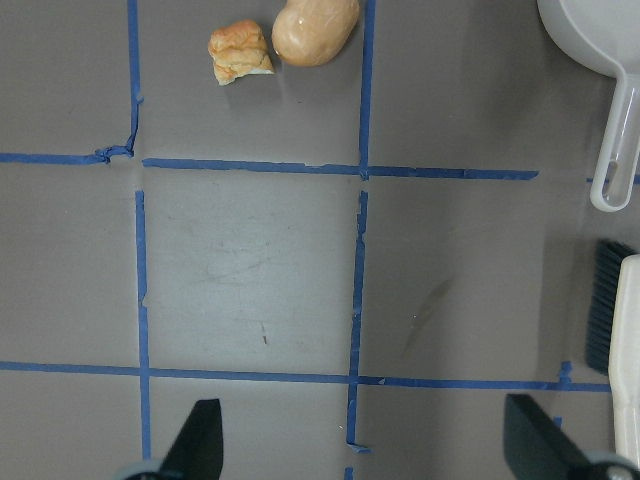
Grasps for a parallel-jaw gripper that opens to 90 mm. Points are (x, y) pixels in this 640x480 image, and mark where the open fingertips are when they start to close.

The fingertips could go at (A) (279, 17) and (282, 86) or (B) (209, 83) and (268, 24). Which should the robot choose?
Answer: B

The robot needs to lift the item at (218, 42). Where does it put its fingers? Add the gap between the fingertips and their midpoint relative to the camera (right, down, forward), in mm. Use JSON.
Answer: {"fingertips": [[205, 65], [278, 45]], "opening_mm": 76, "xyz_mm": [-80, -185, 461]}

